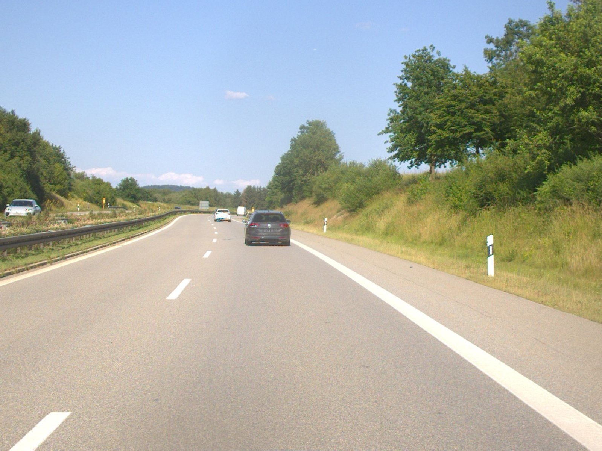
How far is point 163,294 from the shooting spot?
21.6 m

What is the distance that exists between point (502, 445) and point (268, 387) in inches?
119

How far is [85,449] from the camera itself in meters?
8.04

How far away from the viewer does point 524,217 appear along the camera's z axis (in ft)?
157

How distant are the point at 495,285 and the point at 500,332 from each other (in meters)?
9.26

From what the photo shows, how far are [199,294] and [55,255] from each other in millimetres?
13591

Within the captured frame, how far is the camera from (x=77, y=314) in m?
17.9

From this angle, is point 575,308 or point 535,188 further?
point 535,188

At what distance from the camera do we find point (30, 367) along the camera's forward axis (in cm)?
1203

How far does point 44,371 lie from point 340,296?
33.5 feet

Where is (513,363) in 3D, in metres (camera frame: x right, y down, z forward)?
(2.04, 1.32, 12.43)

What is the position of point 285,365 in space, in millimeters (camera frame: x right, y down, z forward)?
(-153, 1328, 12265)

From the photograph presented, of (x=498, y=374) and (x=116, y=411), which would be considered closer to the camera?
(x=116, y=411)

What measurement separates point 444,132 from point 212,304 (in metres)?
61.6

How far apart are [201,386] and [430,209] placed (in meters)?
59.4

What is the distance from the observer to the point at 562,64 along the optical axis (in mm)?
46582

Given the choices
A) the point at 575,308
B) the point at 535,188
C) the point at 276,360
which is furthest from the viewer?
the point at 535,188

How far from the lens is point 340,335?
15243 millimetres

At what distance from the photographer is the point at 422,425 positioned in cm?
894

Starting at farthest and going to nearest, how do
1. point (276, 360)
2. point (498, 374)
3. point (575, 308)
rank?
1. point (575, 308)
2. point (276, 360)
3. point (498, 374)

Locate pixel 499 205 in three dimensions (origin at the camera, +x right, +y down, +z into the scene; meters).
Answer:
(8.45, -0.84, 55.09)

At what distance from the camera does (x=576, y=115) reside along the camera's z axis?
47367mm

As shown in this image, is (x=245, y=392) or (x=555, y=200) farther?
(x=555, y=200)
